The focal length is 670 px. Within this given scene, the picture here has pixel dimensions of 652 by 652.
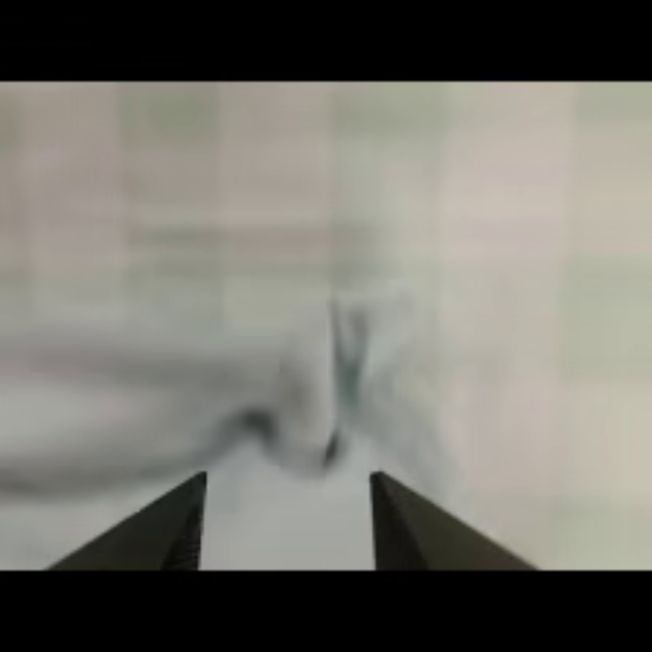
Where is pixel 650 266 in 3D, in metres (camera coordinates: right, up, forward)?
(0.131, 0.034, 0.239)

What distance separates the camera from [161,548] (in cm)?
14.5

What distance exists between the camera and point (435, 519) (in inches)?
6.19

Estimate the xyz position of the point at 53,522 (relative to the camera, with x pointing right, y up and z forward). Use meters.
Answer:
(-0.106, -0.074, 0.309)

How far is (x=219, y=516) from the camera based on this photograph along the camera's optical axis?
0.957 ft

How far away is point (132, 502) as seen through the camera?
0.300 m

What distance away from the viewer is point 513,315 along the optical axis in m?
0.250

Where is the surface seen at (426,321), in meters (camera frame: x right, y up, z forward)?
(0.055, 0.016, 0.257)

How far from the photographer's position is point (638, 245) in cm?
23.7

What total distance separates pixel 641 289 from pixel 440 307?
2.75 inches

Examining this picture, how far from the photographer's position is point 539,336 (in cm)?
24.9

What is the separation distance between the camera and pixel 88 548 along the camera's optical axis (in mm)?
140

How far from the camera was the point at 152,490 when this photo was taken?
297 millimetres
